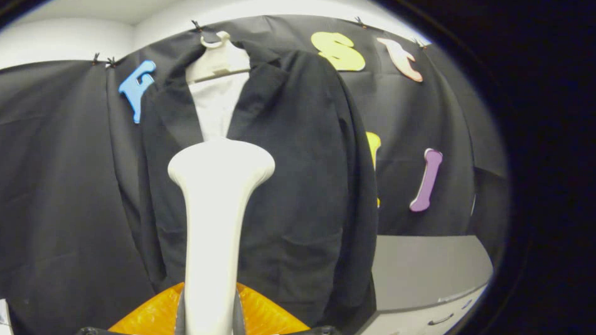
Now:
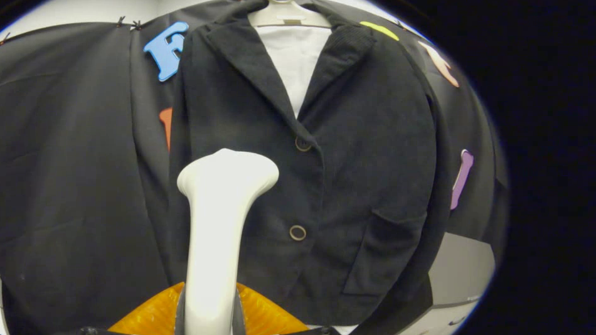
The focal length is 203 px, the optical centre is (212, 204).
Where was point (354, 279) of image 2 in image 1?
[284, 290]
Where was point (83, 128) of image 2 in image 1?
[72, 170]
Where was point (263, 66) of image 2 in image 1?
[192, 129]
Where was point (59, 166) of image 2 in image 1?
[54, 204]
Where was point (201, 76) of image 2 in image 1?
[152, 137]
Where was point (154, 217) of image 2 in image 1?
[141, 246]
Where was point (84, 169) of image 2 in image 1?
[75, 205]
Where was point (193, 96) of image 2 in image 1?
[148, 154]
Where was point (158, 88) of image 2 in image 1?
[134, 130]
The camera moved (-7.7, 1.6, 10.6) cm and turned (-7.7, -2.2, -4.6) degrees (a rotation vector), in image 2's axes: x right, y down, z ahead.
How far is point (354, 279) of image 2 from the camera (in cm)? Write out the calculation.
In image 1: (284, 290)
Lens distortion: too large to triangulate
Estimated depth ≈ 21.2 cm
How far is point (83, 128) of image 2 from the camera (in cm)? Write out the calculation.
In image 1: (72, 170)
Lens distortion: too large to triangulate
Estimated depth ≈ 62.9 cm
